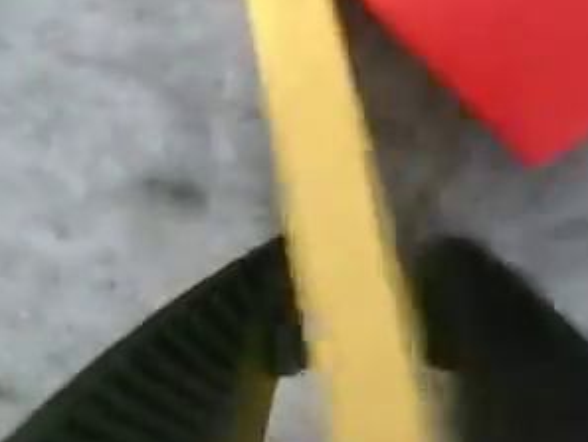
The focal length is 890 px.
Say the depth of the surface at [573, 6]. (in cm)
10.3 centimeters.
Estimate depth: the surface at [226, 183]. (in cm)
12.8 centimeters.
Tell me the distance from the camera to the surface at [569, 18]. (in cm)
10.4 centimeters.
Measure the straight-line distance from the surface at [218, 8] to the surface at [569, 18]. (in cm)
4.4 centimeters.
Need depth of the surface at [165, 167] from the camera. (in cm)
12.7 centimeters.
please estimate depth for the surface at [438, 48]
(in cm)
10.8 centimeters.
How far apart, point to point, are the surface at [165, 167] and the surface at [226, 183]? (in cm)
0.9 centimeters.
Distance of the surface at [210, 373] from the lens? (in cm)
10.2 centimeters.
